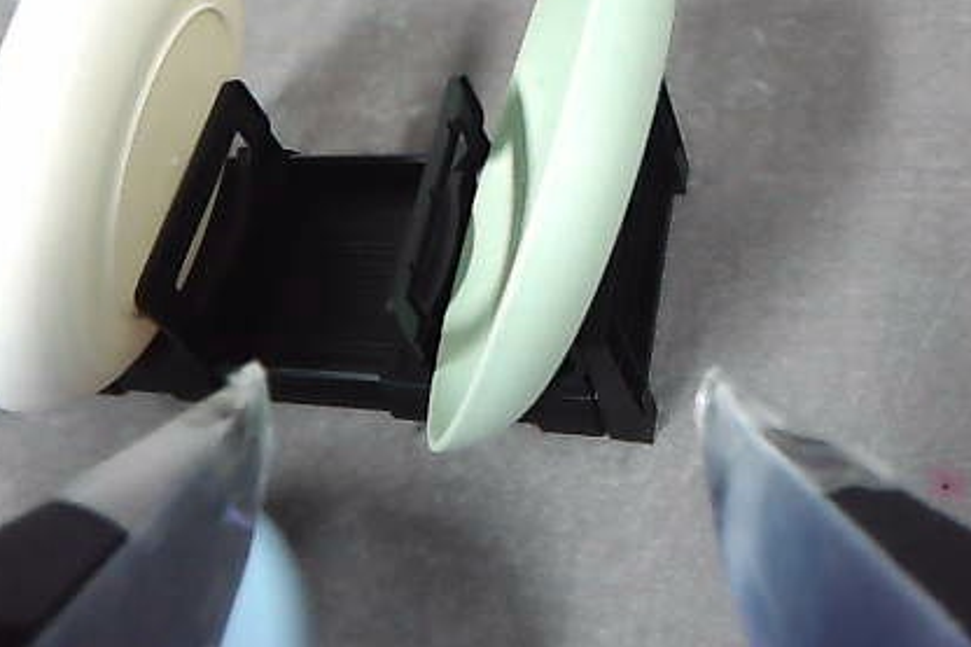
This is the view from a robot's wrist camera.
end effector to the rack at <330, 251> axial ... 30.2 cm
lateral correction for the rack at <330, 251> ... left
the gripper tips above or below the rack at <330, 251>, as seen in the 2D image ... below
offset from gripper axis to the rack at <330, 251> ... 6.8 cm left, 11.3 cm down
